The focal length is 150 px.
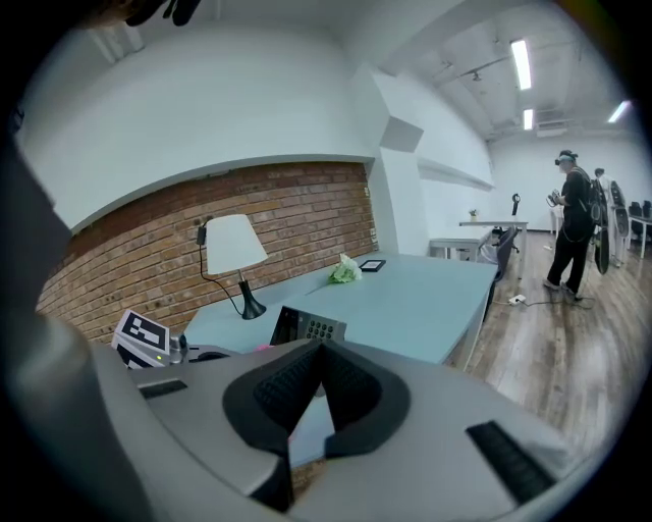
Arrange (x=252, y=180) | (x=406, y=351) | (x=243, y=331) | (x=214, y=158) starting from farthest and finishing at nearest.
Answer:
(x=252, y=180), (x=214, y=158), (x=243, y=331), (x=406, y=351)

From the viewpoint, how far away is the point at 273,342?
30.5 cm

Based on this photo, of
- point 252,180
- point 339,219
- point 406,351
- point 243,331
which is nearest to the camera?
point 406,351

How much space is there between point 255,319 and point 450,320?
58.6cm

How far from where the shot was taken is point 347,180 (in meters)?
0.99

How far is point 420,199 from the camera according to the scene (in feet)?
3.38

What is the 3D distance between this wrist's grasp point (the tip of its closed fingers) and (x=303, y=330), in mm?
186

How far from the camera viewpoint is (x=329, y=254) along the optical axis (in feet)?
3.23

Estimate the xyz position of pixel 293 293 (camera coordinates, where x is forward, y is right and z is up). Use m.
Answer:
(0.665, -0.141, -0.147)

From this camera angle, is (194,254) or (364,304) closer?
(364,304)

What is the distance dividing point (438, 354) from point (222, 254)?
59.1 centimetres

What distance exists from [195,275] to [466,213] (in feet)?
10.83

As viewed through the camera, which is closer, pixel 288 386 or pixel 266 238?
pixel 288 386

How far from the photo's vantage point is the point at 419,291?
456mm

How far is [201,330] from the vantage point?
1.493 feet

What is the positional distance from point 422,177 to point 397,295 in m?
1.55

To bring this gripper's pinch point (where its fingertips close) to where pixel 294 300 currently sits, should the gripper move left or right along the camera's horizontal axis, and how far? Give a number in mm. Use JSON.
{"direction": "left", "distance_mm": 116}

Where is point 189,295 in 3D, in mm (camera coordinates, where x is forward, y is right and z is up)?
(659, -732, -190)

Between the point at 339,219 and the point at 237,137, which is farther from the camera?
the point at 339,219

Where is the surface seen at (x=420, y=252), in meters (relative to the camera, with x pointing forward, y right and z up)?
(1.079, 0.733, 0.059)

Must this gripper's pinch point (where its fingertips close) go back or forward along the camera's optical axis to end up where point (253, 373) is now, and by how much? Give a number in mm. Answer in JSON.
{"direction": "back", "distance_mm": 52}

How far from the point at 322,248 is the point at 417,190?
85.3 cm

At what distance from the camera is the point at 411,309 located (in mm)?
380

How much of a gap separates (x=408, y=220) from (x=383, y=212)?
187 mm

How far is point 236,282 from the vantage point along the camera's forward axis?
76.3 centimetres

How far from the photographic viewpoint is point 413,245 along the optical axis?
1.03 metres

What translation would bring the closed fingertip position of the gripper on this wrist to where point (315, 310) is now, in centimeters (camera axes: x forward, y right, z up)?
(38.7, -2.7, -11.4)
